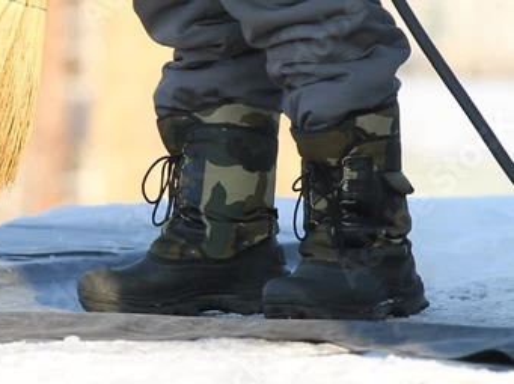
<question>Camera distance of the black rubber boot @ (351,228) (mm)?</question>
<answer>3066mm</answer>
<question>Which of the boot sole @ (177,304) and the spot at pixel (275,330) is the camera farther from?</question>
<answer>the boot sole @ (177,304)</answer>
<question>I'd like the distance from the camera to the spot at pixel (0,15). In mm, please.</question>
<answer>3229mm</answer>
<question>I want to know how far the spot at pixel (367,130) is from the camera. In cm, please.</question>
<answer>304.5cm</answer>
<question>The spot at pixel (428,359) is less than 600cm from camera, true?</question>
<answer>yes</answer>
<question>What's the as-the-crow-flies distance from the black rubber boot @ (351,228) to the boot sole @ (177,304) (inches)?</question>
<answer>11.8in</answer>
